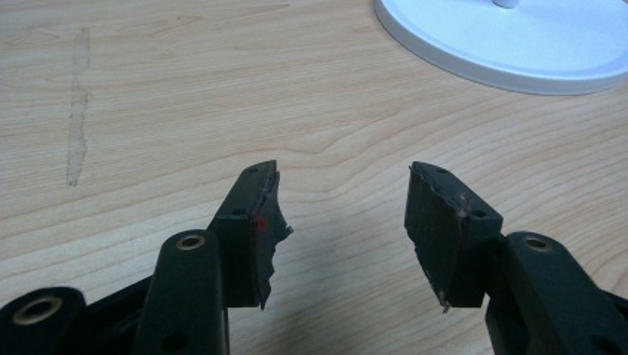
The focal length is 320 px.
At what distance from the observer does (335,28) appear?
24.8 cm

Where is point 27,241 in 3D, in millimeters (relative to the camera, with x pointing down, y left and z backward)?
(28, 126, -141)

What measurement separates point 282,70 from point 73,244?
0.153 m

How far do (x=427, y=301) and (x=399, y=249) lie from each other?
0.024 metres

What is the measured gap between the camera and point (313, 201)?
15.7cm

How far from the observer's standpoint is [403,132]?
18.6 cm

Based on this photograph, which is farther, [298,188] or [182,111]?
[182,111]

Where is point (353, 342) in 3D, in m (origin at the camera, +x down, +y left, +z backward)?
(0.063, -0.015, -0.122)

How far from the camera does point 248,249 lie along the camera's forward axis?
0.249ft

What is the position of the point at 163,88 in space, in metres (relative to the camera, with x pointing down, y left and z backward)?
(-0.057, 0.095, -0.202)

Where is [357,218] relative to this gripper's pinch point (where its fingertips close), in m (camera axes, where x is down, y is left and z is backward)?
(0.012, -0.011, -0.039)

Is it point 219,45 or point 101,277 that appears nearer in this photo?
point 101,277

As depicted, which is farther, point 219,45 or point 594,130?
point 219,45

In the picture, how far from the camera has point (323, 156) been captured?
0.174m

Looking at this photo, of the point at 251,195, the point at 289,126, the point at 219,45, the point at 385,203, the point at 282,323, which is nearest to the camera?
the point at 251,195

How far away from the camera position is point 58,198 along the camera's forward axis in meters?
0.154

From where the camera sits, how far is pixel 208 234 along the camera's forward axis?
0.074 meters

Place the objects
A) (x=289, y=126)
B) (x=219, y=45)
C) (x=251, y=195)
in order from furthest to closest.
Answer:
(x=219, y=45) > (x=289, y=126) > (x=251, y=195)

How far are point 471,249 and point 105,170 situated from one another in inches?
6.71

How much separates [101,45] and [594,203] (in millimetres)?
320

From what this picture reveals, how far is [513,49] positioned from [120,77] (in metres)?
0.265

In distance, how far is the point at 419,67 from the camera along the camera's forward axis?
0.223 meters

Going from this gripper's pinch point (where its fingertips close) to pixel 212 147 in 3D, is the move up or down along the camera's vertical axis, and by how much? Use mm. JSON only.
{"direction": "up", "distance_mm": 24}

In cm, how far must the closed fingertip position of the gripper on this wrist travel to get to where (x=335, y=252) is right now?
3.8

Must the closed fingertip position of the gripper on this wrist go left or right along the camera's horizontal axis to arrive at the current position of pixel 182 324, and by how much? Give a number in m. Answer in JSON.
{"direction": "left", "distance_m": 0.030}

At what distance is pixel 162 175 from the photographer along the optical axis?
16.3 centimetres

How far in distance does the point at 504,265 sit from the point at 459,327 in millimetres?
71
